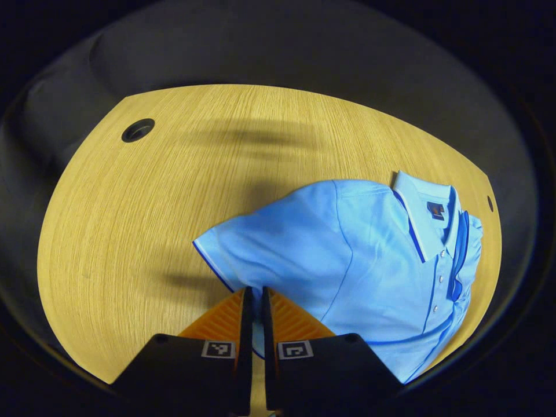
The distance between the camera and the point at <292, 157> comes out to 204 mm.
The range from the camera to the wooden table at <146, 202> is 159 mm.
Measured from the camera, the light blue polo shirt at <349, 260> is 155 mm away.
The range from the camera to the point at <136, 267> is 131 mm.
Measured in 3D, the distance from the wooden table at <146, 202> to the point at <132, 271> is 83 mm.
The distance separating the point at <136, 267> and the light blue polo shirt at <349, 260> is roughly 203 mm.
